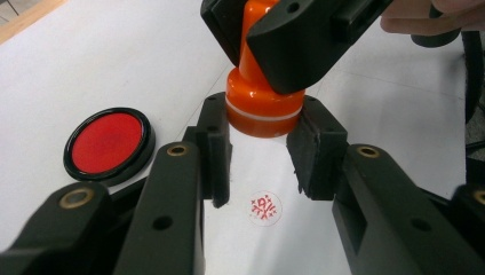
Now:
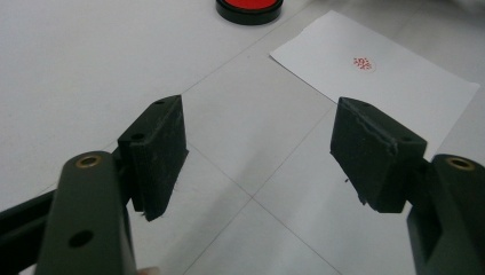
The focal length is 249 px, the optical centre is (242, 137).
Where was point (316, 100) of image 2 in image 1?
out of view
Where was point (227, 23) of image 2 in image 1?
hidden
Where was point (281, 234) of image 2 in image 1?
out of view
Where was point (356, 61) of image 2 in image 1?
[255, 205]
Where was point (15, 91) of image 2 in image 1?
out of view
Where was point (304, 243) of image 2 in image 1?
out of view
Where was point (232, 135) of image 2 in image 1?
out of view
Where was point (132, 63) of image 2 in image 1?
out of view
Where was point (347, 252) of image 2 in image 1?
out of view
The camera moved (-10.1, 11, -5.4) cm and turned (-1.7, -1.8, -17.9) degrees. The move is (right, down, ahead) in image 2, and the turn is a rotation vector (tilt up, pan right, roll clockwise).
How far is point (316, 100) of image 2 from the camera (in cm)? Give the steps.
In image 1: out of view, so can't triangulate
Estimated depth ≈ 19.4 cm
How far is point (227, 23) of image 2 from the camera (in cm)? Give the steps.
In image 1: hidden, so can't triangulate
Estimated depth ≈ 24.2 cm
